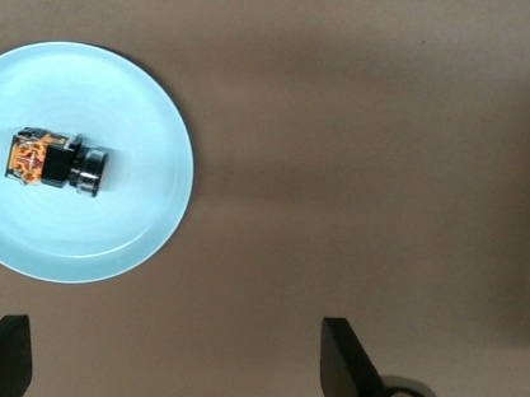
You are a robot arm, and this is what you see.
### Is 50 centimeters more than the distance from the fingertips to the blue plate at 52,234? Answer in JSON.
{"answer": true}

